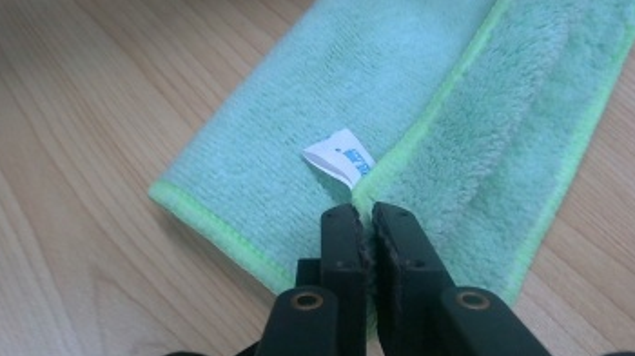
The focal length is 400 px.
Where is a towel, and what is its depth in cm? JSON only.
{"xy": [465, 82], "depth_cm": 14.3}
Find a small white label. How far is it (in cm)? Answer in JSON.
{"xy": [340, 155], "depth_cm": 12.8}
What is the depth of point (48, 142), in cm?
15.5
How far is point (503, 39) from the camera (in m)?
0.151
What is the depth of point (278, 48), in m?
0.164
